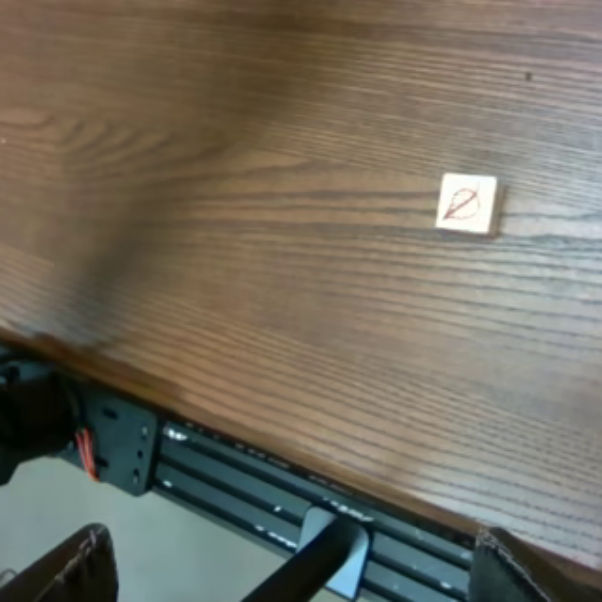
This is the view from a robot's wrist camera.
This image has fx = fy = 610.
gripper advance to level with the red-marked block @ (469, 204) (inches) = 10
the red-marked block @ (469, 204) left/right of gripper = right
